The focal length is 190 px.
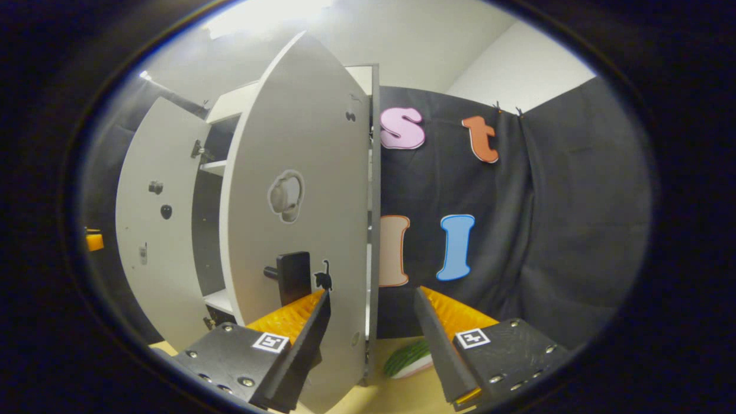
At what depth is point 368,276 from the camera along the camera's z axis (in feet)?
1.096

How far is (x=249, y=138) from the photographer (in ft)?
0.361

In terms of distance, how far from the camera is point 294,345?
0.063 meters

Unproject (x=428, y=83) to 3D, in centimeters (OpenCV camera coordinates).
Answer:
(68.1, -158.3, 163.7)

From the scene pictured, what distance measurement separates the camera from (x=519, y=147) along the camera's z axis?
2.327 feet

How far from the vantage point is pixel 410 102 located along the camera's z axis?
2.421ft

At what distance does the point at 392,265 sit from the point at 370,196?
448mm

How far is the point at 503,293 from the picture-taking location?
68.9cm

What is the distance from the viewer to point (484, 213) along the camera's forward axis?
711 millimetres

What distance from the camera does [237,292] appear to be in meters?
0.095

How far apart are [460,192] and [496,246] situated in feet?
1.106

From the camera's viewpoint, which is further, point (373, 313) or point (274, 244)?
point (373, 313)

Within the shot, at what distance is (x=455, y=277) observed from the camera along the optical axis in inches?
27.64

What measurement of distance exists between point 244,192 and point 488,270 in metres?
0.930

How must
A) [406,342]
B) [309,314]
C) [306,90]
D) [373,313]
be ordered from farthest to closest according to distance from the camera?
[406,342] → [373,313] → [306,90] → [309,314]

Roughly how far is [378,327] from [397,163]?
0.797 metres

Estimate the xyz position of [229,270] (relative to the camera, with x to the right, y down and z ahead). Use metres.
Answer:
(-0.091, 0.047, 0.094)

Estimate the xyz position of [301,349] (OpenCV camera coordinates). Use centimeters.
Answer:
(-3.3, 7.8, 6.3)

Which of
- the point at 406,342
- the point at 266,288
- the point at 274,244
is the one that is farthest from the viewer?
the point at 406,342

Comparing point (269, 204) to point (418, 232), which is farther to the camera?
point (418, 232)

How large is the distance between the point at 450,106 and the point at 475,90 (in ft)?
2.968

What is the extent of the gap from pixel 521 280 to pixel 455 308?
3.287 feet

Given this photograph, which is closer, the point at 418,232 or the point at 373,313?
the point at 373,313
